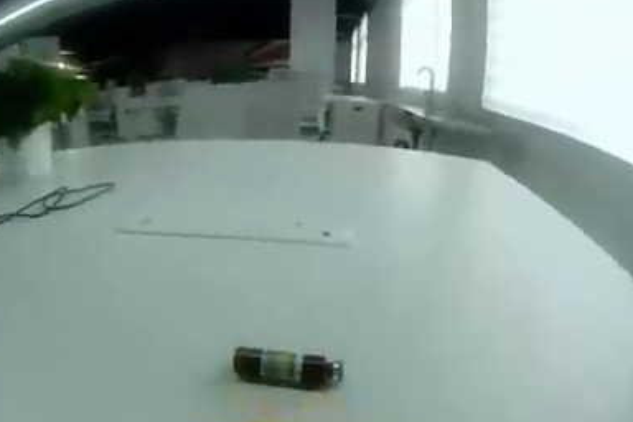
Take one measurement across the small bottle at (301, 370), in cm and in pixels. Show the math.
Actual size: about 6.9 cm
Opposite edges: (232, 363), (342, 375)
Size in pixels = sqrt((342 - 232)^2 + (375 - 363)^2) = 111 px
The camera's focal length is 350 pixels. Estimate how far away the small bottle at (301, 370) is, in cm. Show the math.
Depth = focal length * actual size / size in pixels = 350 * 6.9 / 111 = 21.8 cm
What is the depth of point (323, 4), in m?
3.553
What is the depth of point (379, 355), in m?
0.236
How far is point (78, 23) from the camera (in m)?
3.339
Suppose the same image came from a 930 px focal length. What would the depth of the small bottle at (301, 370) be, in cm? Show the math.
Depth = focal length * actual size / size in pixels = 930 * 6.9 / 111 = 57.8 cm
